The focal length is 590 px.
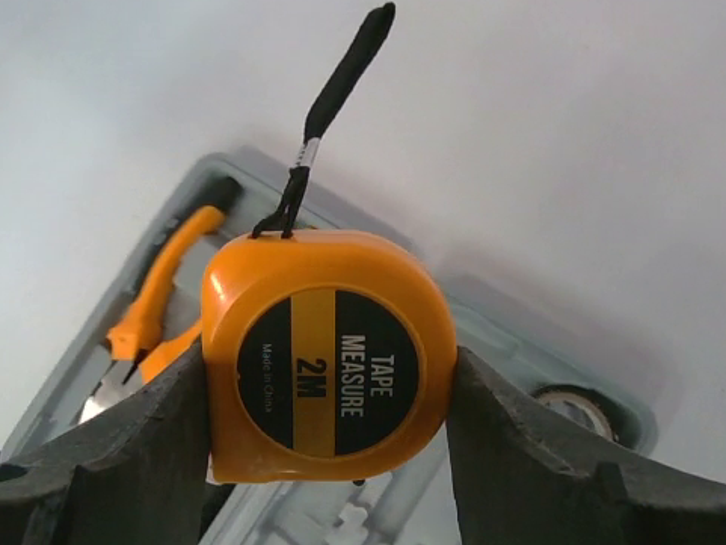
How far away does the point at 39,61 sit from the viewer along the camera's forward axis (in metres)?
0.379

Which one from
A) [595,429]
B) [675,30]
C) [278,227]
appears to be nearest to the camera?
[278,227]

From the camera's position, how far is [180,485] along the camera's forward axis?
100 mm

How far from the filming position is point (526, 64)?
0.310 m

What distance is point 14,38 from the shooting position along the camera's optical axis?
38.8cm

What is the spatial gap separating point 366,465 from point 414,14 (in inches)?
10.75

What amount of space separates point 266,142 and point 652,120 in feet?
0.646

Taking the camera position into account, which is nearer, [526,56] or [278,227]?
[278,227]

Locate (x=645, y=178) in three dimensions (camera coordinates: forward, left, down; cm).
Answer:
(28.3, -13.3, -4.4)

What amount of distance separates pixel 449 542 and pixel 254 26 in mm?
298

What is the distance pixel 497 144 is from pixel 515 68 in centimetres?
4.3

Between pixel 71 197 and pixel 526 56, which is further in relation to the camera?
pixel 71 197

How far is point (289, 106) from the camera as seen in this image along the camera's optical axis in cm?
33.1

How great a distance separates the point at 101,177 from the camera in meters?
0.345

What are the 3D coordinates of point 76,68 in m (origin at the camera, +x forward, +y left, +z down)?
(0.371, 0.183, -0.130)

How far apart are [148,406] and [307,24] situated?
29.6cm

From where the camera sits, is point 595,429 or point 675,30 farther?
point 675,30

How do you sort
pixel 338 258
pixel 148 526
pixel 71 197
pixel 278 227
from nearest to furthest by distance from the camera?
1. pixel 148 526
2. pixel 338 258
3. pixel 278 227
4. pixel 71 197

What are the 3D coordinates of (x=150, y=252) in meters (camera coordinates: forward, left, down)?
(0.301, 0.110, -0.010)

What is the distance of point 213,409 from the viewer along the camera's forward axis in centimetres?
12.6

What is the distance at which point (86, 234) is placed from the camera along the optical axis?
33.7cm

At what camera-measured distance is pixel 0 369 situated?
32.6 centimetres

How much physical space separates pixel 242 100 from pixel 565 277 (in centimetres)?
20.2
